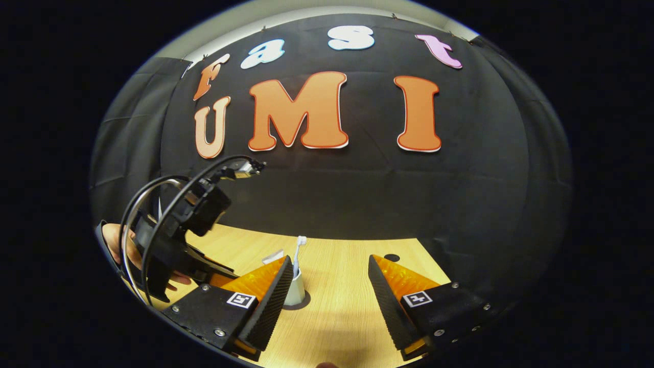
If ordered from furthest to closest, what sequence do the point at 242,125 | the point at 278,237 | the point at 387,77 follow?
the point at 278,237, the point at 242,125, the point at 387,77

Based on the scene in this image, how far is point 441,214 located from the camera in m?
0.486

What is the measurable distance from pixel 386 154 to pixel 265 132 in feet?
1.361

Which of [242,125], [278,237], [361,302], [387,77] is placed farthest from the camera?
[278,237]

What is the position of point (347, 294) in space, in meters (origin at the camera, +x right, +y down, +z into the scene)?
(0.047, 0.290, 0.316)

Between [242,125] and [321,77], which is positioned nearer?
[321,77]

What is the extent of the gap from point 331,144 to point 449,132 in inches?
15.62

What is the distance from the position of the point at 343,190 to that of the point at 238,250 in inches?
18.53

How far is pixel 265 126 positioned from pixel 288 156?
0.503 feet

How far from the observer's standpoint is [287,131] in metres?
0.495

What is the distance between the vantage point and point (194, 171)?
2.223 feet

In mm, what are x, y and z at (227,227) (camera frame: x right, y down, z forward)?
(-530, 231, 717)

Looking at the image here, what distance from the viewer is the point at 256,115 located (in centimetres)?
50.4

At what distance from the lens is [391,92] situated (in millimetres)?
393

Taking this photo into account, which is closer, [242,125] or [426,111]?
[426,111]

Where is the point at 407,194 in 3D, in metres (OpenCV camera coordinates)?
(0.263, 0.025, 0.496)

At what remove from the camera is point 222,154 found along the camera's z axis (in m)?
0.596

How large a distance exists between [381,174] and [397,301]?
46.2cm

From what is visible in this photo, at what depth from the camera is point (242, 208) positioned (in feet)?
2.147

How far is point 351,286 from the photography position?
34.4 cm

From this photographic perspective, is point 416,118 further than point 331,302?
Yes

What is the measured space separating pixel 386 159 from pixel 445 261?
0.601 metres

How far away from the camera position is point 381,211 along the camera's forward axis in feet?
1.758
